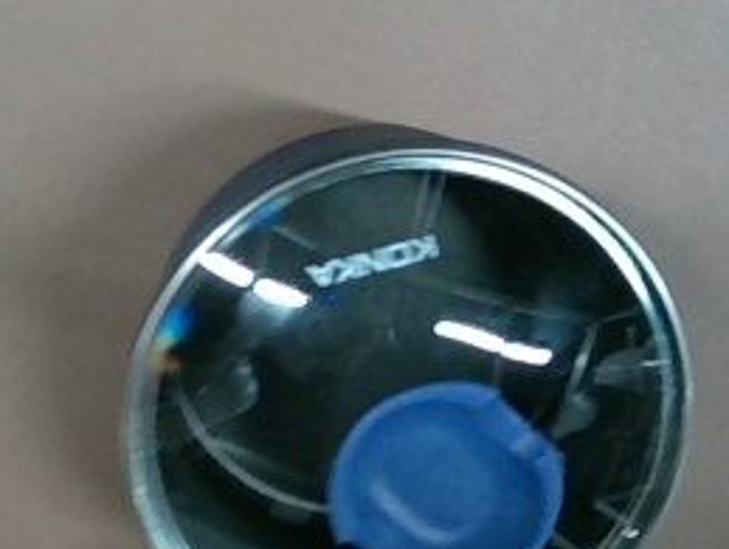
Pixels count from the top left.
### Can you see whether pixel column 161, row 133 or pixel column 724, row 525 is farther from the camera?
pixel column 724, row 525

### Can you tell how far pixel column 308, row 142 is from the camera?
~36.7 cm

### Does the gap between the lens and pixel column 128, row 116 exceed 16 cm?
yes

